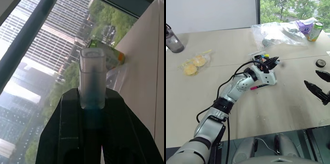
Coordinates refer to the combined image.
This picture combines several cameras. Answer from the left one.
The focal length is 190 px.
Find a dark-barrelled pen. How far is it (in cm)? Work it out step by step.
Pixel: (91, 83)
Opposite edges: (91, 108), (94, 47)
Apparent span = √((94 - 91)² + (108 - 47)²) = 61 px
True span ≈ 2.5 cm
Distance = focal length · true span / apparent span = 190 · 2.5 / 61 = 7.8 cm
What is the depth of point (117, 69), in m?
0.533
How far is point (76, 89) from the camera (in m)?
0.084
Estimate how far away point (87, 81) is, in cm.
7.5
